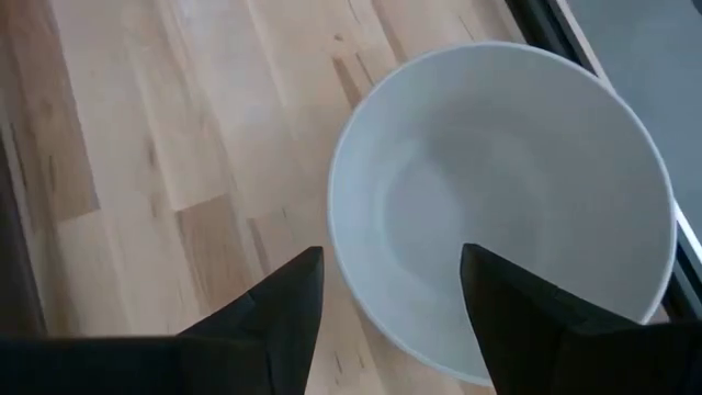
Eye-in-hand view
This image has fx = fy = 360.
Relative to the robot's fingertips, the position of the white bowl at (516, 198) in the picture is higher.
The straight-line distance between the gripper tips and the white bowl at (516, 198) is 0.16 m.
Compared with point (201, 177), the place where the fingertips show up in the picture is lower.
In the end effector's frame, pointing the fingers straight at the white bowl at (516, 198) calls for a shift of 0.10 m to the right and 0.03 m down.
